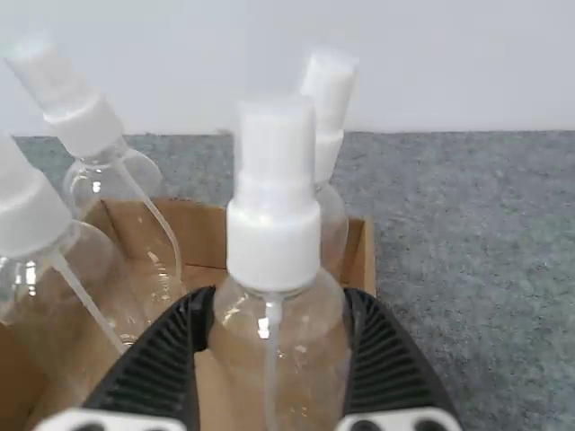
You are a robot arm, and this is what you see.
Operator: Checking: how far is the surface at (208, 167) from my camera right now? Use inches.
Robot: Its depth is about 12.9 inches.
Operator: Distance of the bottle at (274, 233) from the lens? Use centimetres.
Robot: About 10.0 centimetres from the camera.
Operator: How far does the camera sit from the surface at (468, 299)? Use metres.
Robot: The surface at (468, 299) sits about 0.228 metres away.
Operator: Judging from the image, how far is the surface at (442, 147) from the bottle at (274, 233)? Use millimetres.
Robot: About 275 millimetres, straight-line.
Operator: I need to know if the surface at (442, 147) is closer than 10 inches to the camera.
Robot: Nope.
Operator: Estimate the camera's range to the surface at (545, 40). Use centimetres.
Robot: Maybe 30.9 centimetres.
